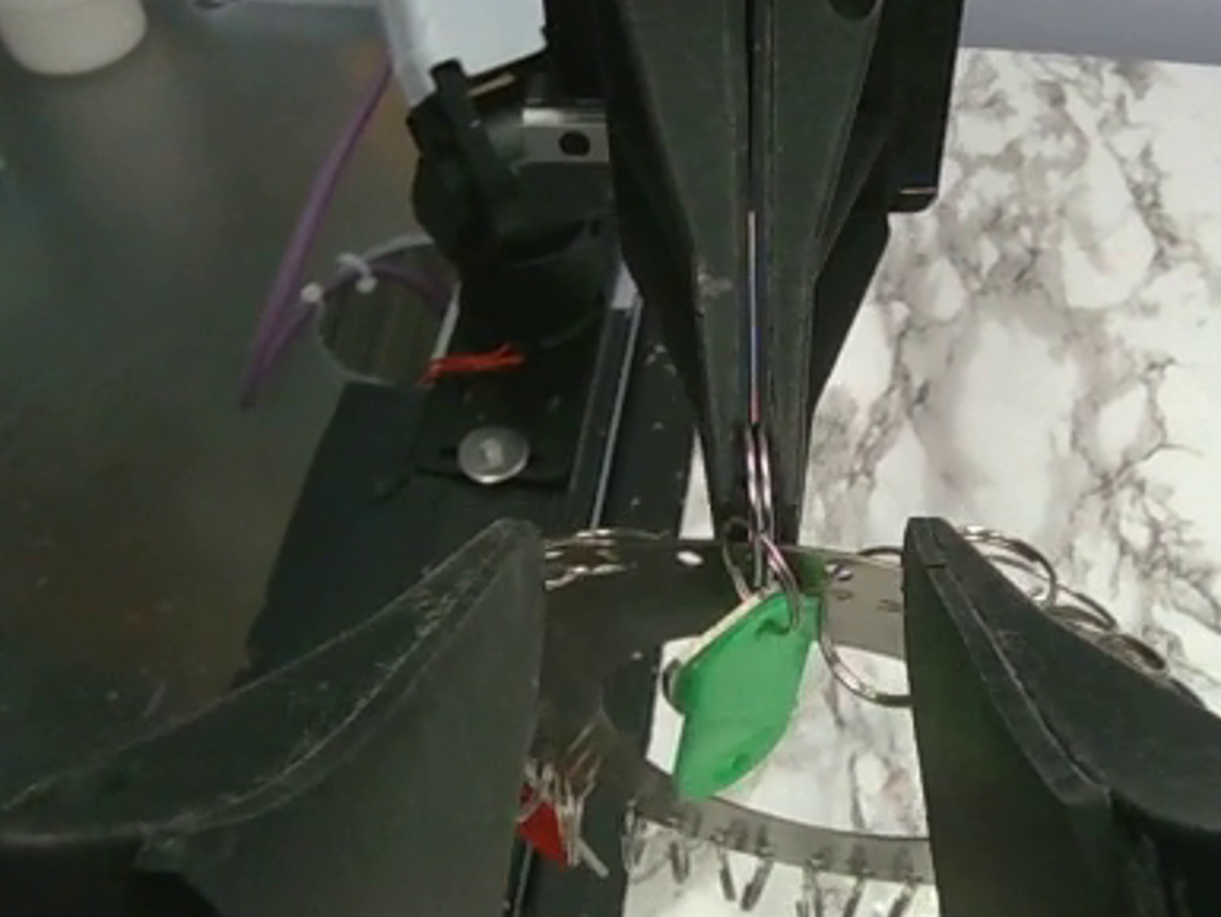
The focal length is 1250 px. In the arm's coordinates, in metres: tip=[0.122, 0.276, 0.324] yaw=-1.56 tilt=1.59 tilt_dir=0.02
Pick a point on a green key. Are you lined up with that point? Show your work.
Green key: pixel (737, 693)
Spot straight below the gripper: (716, 637)
Gap right in the picture ≈ 0.003 m
Gap up in the picture ≈ -0.005 m
Picture right, in the arm's axes = (cos(yaw), sin(yaw)) = (cos(-1.56), sin(-1.56)) = (0.011, -1.000)
Picture up, in the arm's axes = (-sin(yaw), cos(yaw)) = (1.000, 0.011)
Move = gap right × picture right + gap up × picture up = 0.003 × (0.011, -1.000) + (-0.005) × (1.000, 0.011) = (-0.005, -0.003) m
Goal = tip + move = (0.122, 0.276) + (-0.005, -0.003) = (0.117, 0.273) m
Length of the move = √((-0.005)² + (-0.003)²) = 0.006 m
Lined up (within 0.02 m)? 0.006 < 0.02, so yes
